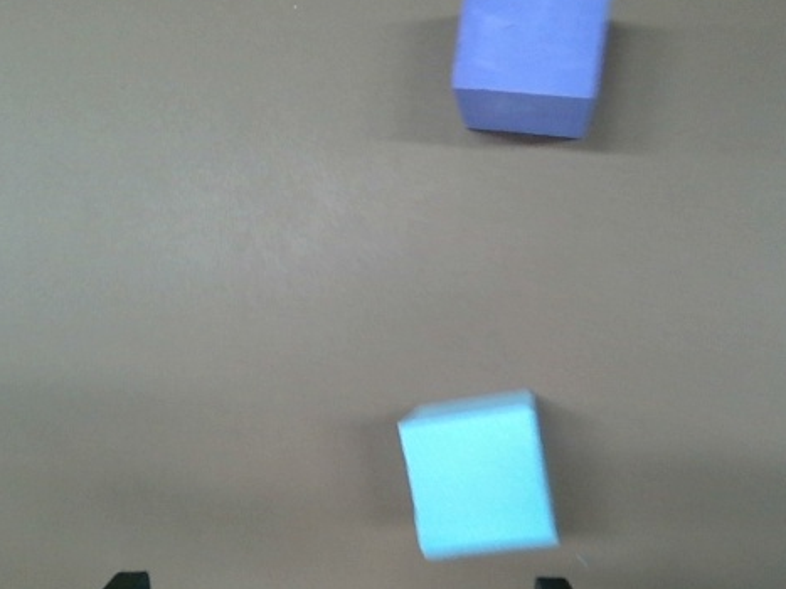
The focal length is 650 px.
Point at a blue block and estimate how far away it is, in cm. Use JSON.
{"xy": [534, 2], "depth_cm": 26.9}
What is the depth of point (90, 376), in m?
0.385
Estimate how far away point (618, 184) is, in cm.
32.3
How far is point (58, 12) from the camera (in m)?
0.378
